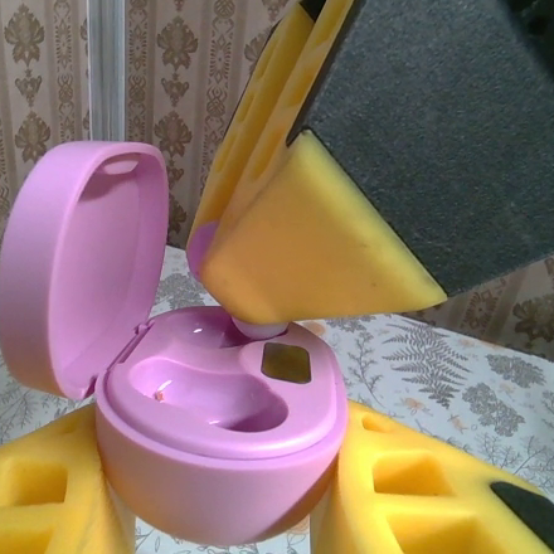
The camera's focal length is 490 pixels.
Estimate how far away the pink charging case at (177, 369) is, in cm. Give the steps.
True size ~ 5.9 cm
Endpoints: (21, 189), (305, 516)
Apparent size = sqrt((305 - 21)**2 + (516 - 189)**2) = 433 px
Distance from the camera = focal length * true size / apparent size = 490 * 5.9 / 433 = 6.7 cm
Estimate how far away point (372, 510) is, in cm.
5.7
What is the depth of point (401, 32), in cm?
6.4
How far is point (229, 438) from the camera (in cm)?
6.2
